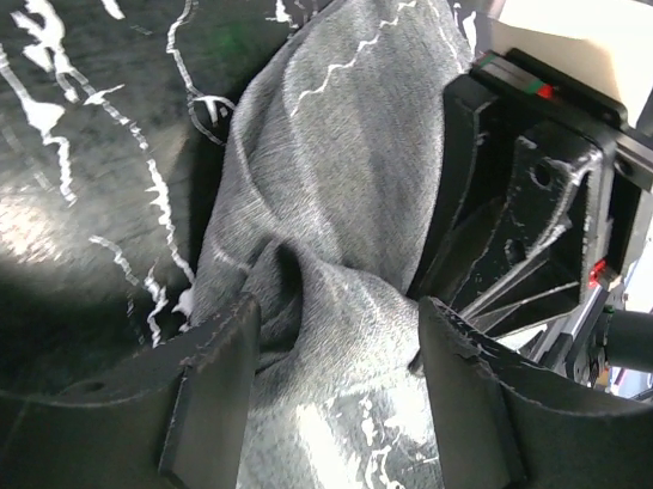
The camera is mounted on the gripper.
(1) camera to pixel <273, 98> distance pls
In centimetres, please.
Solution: about 17.7cm
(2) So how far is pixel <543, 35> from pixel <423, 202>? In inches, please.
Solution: about 4.5in
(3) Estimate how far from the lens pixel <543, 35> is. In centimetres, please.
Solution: about 14.1cm
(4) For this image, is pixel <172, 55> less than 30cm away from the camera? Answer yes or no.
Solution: yes
